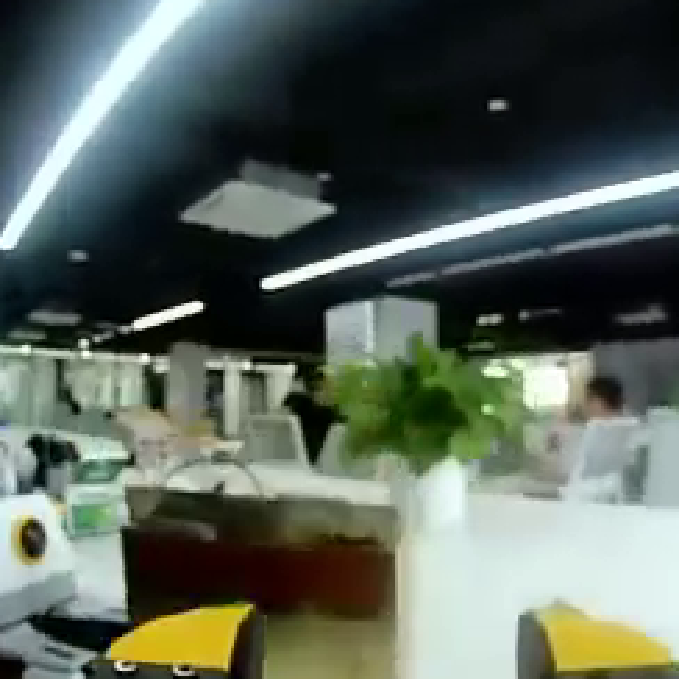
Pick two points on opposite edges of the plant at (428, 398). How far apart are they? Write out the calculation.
Real size ≈ 20.9 cm
Opposite edges: (412, 338), (443, 456)
Size in pixels = sqrt((443 - 412)^2 + (456 - 338)^2) = 122 px
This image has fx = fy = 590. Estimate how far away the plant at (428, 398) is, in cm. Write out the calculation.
Depth = focal length * real size / size in pixels = 590 * 20.9 / 122 = 101.1 cm
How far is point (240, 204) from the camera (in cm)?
431.3
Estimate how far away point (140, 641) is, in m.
0.09
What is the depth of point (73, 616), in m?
0.27
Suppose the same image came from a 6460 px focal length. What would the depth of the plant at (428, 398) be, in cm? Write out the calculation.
Depth = focal length * real size / size in pixels = 6460 * 20.9 / 122 = 1106.7 cm
